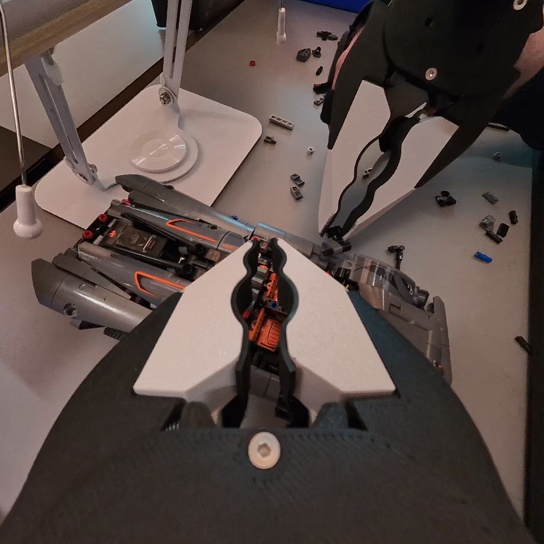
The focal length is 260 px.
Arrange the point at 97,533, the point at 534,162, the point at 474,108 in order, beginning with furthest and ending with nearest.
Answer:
the point at 534,162 → the point at 474,108 → the point at 97,533

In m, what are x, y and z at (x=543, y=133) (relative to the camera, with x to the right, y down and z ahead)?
(0.283, -0.144, 0.279)

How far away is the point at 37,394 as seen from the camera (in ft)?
0.627

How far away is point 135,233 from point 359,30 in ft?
0.662

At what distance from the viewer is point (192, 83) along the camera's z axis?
352 millimetres

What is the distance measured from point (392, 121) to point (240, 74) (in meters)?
0.288

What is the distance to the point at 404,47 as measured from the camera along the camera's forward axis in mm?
141

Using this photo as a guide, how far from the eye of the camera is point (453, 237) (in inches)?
11.20

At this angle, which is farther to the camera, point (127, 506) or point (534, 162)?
point (534, 162)

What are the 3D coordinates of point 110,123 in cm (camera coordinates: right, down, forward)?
(-19.2, -17.6, 30.4)

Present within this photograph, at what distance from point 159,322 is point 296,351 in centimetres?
4.3

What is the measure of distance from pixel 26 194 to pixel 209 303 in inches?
3.81

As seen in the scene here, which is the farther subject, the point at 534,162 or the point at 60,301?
the point at 534,162

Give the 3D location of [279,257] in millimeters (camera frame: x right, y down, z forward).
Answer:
(3, -7, 119)

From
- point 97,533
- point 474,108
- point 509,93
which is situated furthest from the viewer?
point 509,93

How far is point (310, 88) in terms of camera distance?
37.0 centimetres

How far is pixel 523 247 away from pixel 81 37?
2.098 ft

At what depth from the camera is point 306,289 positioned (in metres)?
0.097

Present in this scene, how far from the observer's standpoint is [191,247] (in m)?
0.169

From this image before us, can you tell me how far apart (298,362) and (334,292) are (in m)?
0.034

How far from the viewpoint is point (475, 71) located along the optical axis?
14.3 cm

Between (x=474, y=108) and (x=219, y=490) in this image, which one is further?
(x=474, y=108)

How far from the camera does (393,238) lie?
277 mm
